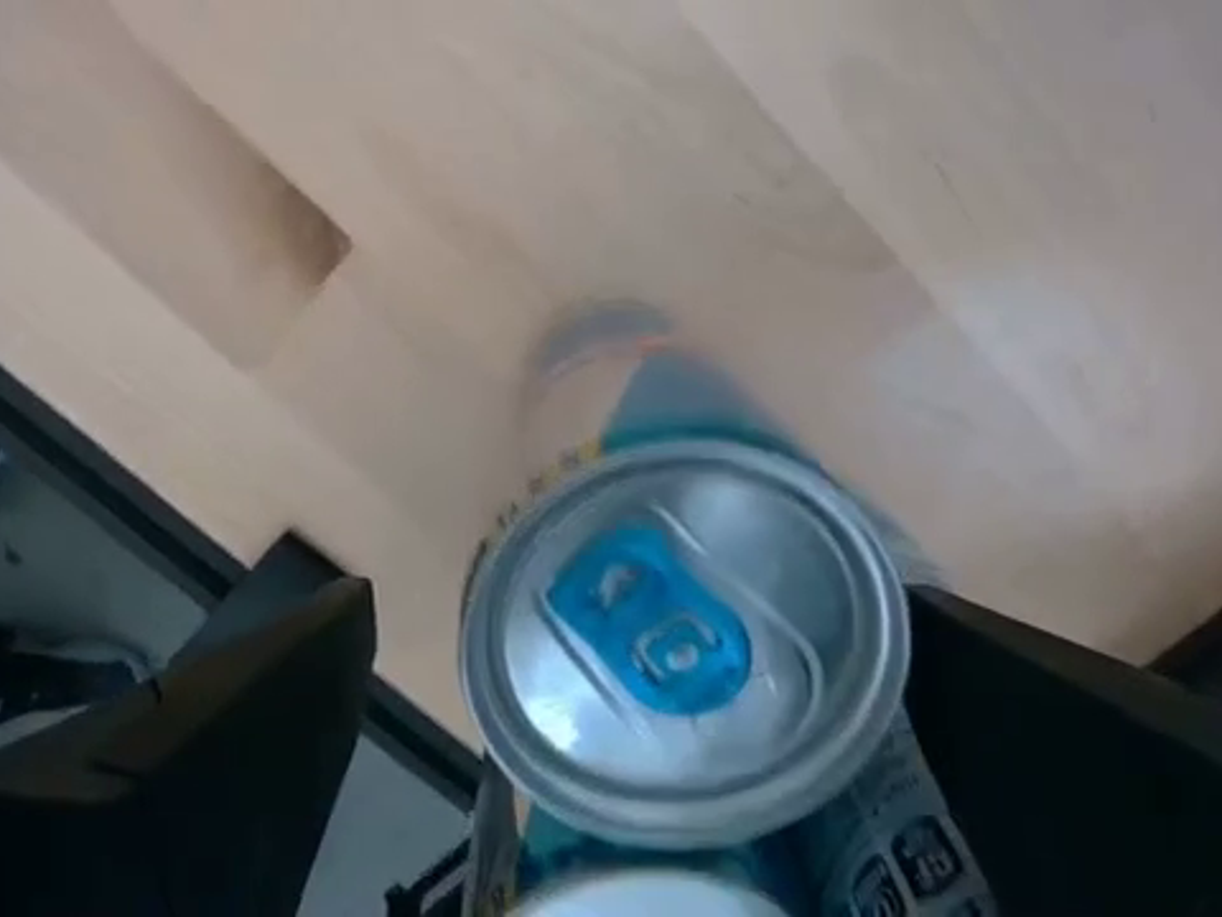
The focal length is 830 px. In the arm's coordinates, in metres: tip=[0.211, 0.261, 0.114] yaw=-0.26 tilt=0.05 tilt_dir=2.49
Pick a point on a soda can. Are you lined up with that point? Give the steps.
Soda can: pixel (683, 668)
Spot straight below the gripper: (637, 604)
Error right in the picture ~ 0.005 m
Error up in the picture ~ 0.001 m
Picture right, in the arm's axes = (cos(yaw), sin(yaw)) = (cos(-0.26), sin(-0.26)) = (0.966, -0.257)
Picture up, in the arm's axes = (-sin(yaw), cos(yaw)) = (0.257, 0.966)
Move = error right * picture right + error up * picture up = 0.005 * (0.966, -0.257) + 0.001 * (0.257, 0.966) = (0.005, 0.000) m
Goal = tip + move = (0.211, 0.261) + (0.005, 0.000) = (0.216, 0.261) m
Distance to move = sqrt(0.005**2 + 0.000**2) = 0.005 m
Lined up (within 0.02 m)? 0.005 < 0.02, so yes
